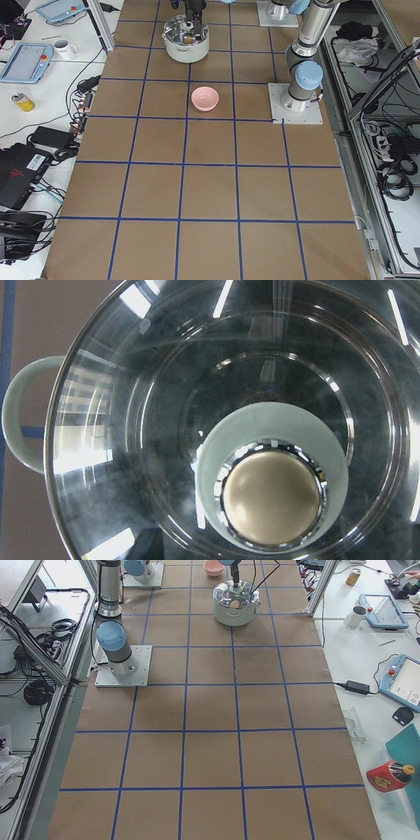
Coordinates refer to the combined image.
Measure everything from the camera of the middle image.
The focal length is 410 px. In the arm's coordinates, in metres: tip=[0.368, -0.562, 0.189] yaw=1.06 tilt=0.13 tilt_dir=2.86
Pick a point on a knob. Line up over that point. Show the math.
Knob: pixel (274, 500)
Spot straight below the gripper: (284, 535)
Gap right in the picture ≈ -0.003 m
Gap up in the picture ≈ 0.016 m
Picture right, in the arm's axes = (cos(yaw), sin(yaw)) = (cos(1.06), sin(1.06)) = (0.489, 0.872)
Picture up, in the arm's axes = (-sin(yaw), cos(yaw)) = (-0.872, 0.489)
Move = gap right * picture right + gap up * picture up = -0.003 * (0.489, 0.872) + 0.016 * (-0.872, 0.489) = (-0.015, 0.005) m
New position = tip + move = (0.368, -0.562) + (-0.015, 0.005) = (0.353, -0.557) m
Distance to move = sqrt((-0.015)^2 + 0.005^2) = 0.016 m
Lined up to begin with (within 0.02 m)? 0.016 < 0.02, so yes
